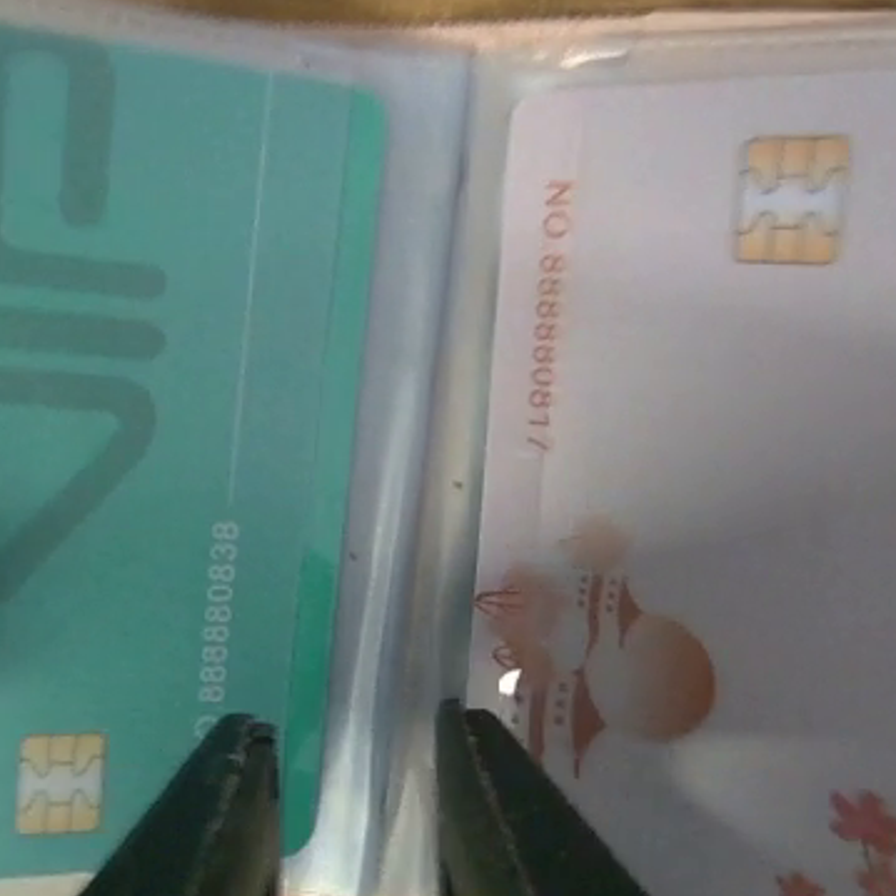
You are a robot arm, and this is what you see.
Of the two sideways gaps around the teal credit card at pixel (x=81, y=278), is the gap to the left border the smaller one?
yes
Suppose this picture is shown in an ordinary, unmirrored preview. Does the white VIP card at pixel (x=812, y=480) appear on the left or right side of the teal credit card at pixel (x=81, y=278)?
right
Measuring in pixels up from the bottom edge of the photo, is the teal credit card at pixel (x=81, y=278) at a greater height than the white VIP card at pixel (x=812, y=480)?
yes
